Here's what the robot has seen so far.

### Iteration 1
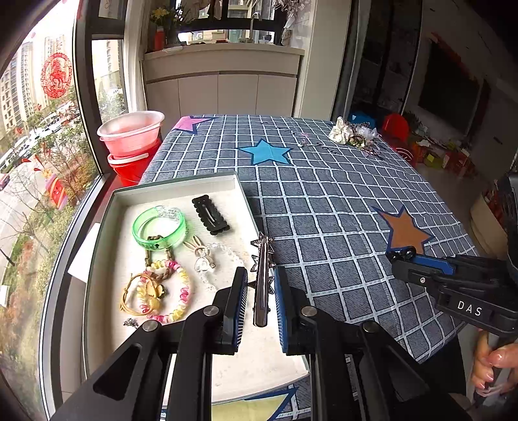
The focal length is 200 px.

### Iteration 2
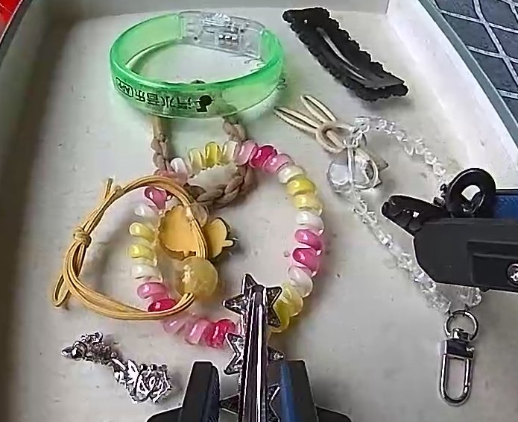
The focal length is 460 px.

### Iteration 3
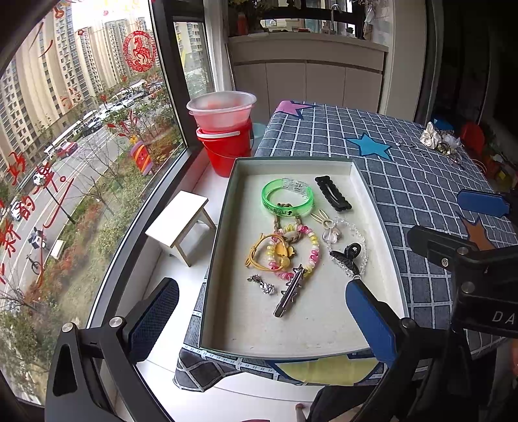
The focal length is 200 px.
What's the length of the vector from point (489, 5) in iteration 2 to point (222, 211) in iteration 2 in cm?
Around 28.9 cm, point to point.
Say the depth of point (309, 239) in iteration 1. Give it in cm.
The camera is 27.0 cm from point (309, 239) in iteration 1.
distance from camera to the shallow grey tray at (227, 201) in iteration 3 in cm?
27.2 cm, roughly.
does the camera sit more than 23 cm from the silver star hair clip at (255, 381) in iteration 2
no
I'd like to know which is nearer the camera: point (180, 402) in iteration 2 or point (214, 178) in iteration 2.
Point (180, 402) in iteration 2 is closest.
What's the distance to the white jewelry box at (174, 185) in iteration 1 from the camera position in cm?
Looks like 29.0 cm.
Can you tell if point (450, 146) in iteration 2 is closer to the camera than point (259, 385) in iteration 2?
no
